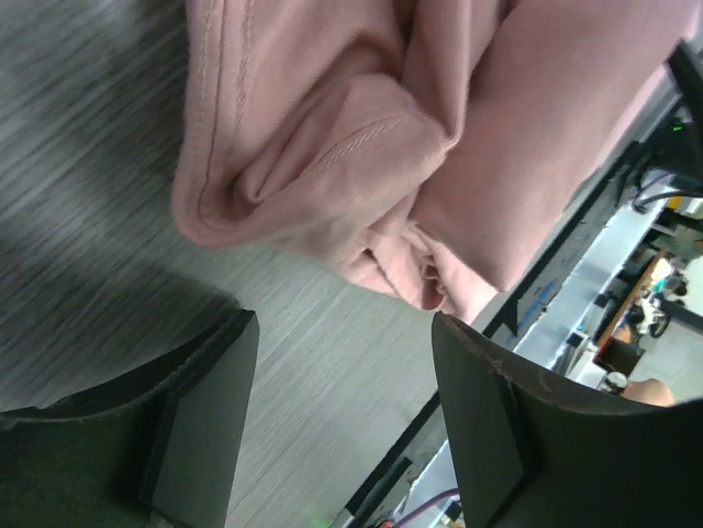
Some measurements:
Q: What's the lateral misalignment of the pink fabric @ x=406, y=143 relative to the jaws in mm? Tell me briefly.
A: From here, 15 mm right.
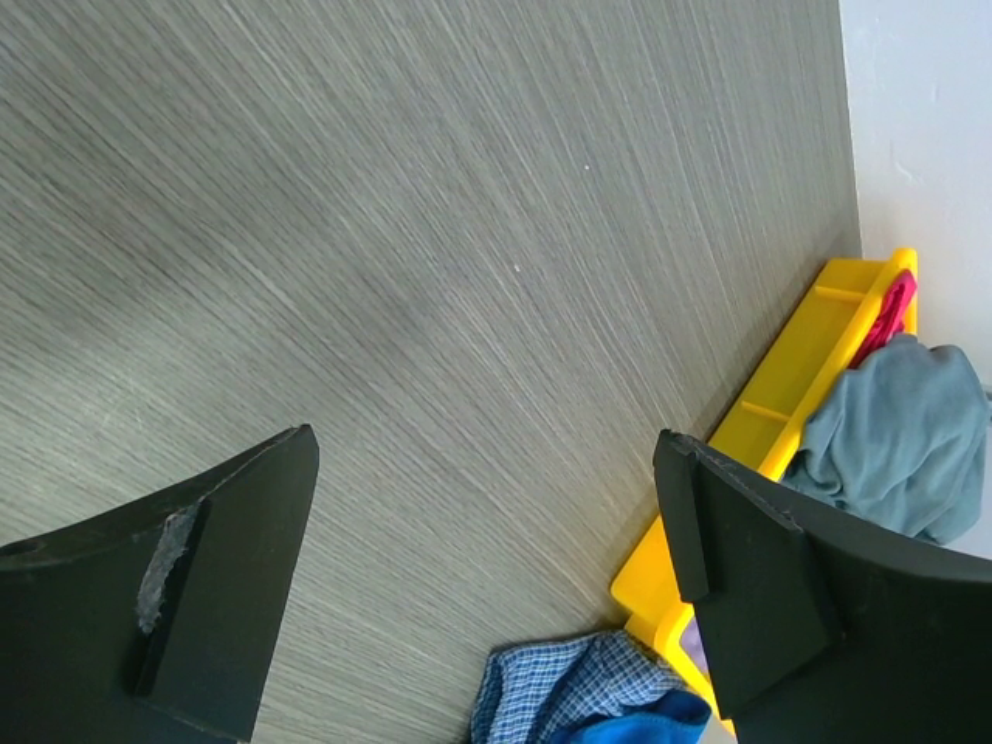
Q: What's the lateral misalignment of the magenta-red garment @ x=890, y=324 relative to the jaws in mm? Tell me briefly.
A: From here, 299 mm right.
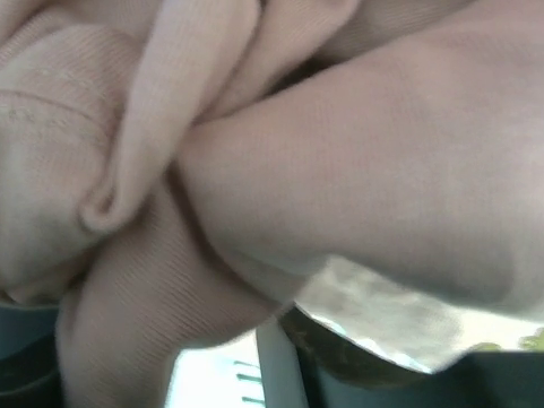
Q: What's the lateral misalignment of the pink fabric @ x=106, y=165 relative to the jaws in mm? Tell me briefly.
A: From here, 12 mm left.
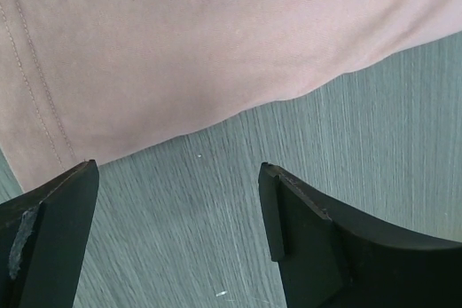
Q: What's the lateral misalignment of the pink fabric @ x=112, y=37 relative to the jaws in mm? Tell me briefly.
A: From here, 31 mm left.
